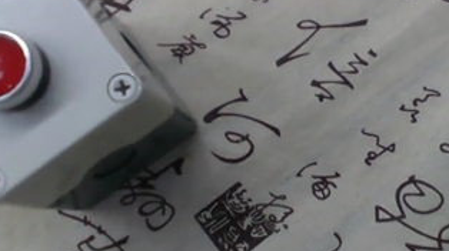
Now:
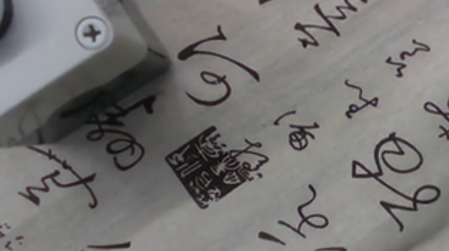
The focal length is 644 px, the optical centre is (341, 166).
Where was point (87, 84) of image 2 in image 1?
[119, 141]
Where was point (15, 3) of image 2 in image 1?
[52, 66]
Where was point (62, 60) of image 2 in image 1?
[95, 114]
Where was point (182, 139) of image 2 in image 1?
[210, 196]
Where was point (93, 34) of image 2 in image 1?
[123, 89]
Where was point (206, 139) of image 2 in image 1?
[233, 195]
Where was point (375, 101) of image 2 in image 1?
[392, 147]
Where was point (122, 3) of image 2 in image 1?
[150, 70]
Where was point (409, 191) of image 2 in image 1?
[433, 232]
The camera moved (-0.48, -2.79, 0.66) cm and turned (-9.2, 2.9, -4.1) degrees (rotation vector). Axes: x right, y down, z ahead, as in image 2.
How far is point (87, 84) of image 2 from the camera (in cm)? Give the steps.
In image 1: (119, 141)
Lens distortion: small
With the camera's turn undone = (119, 141) rotated by (9.2, -2.9, 4.1) degrees = (83, 17)
Disparity in y = 17 − 84 = -67 px
Pixels from centre = 17 − 166 = -149 px
Depth = (focal length × move down − pixels from centre × move ahead) / disparity = (644 × (-2.79) − (-149) × 0.66) / (-67) = (-1796.76 − (-98.34)) / (-67) = -1698.42 / (-67) = 25.3 cm
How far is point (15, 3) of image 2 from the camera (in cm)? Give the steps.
In image 1: (52, 66)
Lens distortion: small
With the camera's turn undone = (52, 66) rotated by (9.2, -2.9, 4.1) degrees = (11, -71)
Disparity in y = -71 − 3 = -74 px
Pixels from centre = -71 − 166 = -237 px
Depth = (focal length × move down − pixels from centre × move ahead) / disparity = (644 × (-2.79) − (-237) × 0.66) / (-74) = (-1796.76 − (-156.42)) / (-74) = -1640.34 / (-74) = 22.2 cm
